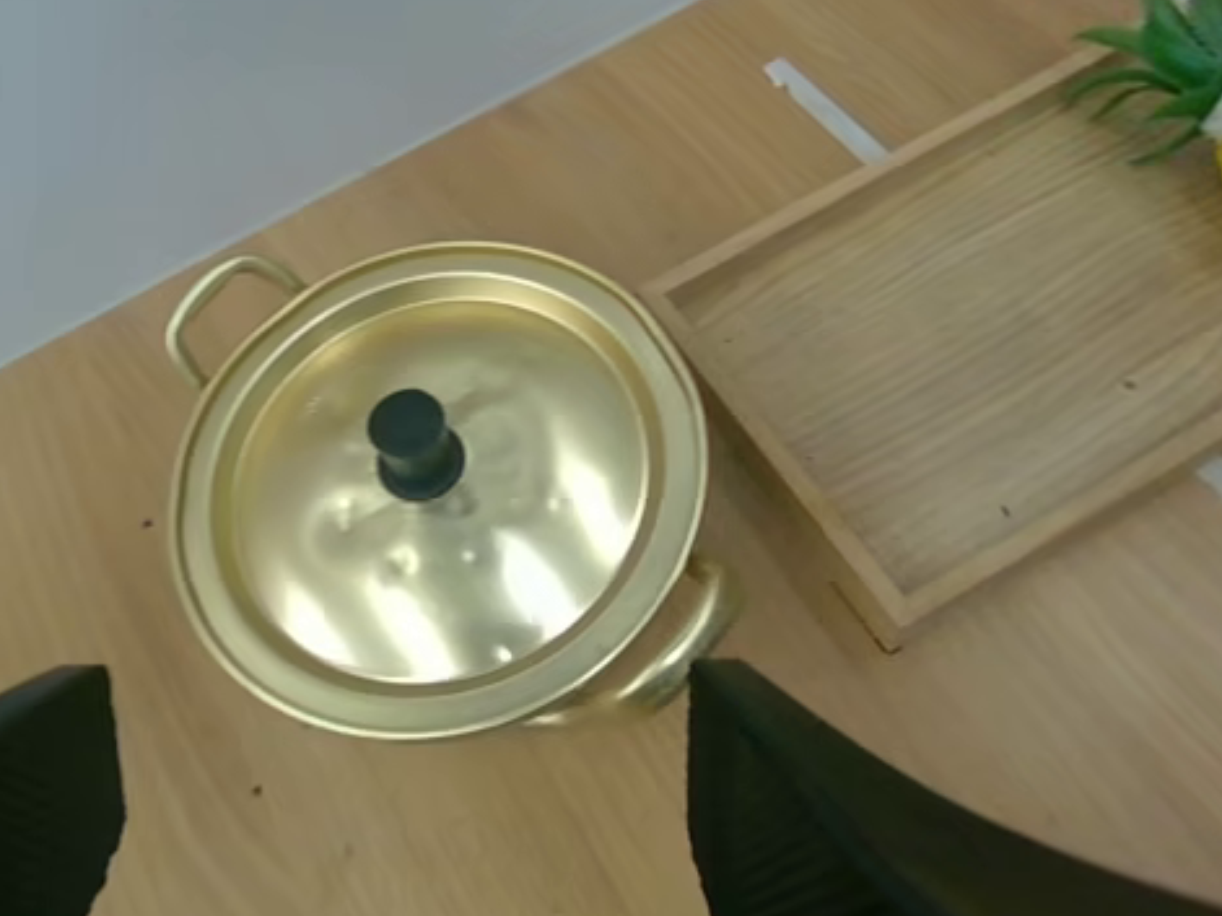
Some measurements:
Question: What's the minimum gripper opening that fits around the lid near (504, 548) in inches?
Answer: 7

